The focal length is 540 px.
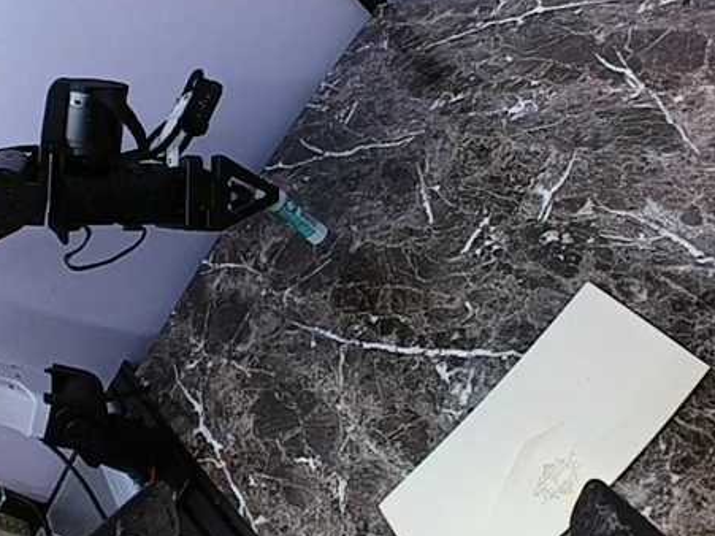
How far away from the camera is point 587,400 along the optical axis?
31.1 cm

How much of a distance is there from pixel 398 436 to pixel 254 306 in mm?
269

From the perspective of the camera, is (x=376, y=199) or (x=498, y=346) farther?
(x=376, y=199)

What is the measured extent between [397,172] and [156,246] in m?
0.382

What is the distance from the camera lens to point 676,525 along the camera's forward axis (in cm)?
24.0

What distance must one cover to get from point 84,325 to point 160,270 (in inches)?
5.44

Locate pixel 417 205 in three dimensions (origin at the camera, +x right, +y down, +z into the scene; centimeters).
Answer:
(5.8, -6.0, 51.5)

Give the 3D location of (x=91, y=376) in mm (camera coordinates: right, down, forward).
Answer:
(-289, 120, 536)

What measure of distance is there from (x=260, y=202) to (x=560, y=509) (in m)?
0.365

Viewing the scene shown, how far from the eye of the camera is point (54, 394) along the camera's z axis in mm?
479

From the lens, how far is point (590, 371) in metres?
0.320

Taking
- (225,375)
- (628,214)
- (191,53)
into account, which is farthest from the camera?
(191,53)

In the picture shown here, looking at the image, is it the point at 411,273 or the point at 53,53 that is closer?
the point at 411,273

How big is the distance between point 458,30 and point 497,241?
1.135 ft

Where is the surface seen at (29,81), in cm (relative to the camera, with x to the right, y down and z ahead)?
(-42.8, -23.5, 58.9)

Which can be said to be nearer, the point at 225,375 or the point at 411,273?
the point at 411,273

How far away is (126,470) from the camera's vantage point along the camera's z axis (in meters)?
0.540

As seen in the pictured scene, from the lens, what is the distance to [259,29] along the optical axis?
773 millimetres

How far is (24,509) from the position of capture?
2.207 feet

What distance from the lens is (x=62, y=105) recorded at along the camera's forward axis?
37.1cm

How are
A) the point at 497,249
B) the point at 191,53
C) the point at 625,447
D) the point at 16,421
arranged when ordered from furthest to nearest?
the point at 191,53 → the point at 16,421 → the point at 497,249 → the point at 625,447

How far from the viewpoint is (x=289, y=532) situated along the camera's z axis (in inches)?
16.15

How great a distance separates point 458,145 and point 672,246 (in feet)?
0.822
